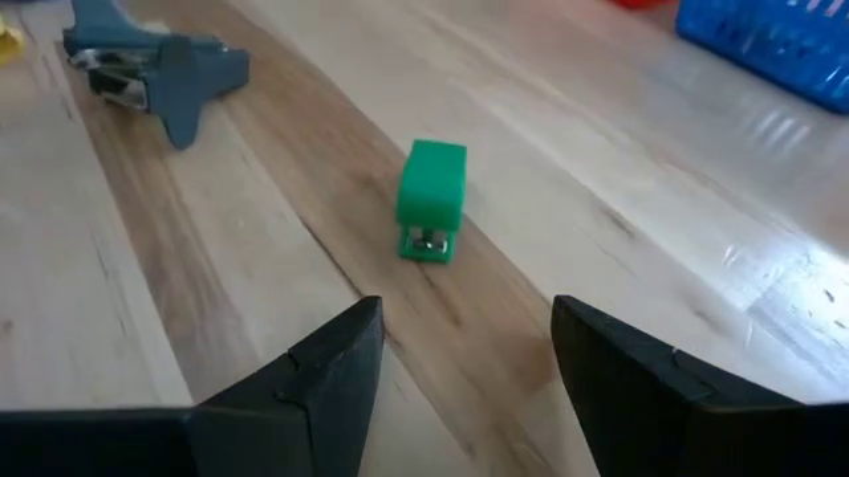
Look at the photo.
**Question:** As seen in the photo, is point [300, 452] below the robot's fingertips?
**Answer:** Yes.

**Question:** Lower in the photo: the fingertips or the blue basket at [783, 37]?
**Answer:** The fingertips are lower in the photo.

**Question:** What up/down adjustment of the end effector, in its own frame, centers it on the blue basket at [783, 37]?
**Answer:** It's 7.3 cm up in the gripper's frame.

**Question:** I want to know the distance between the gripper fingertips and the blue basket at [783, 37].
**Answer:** The gap is 19.3 cm.

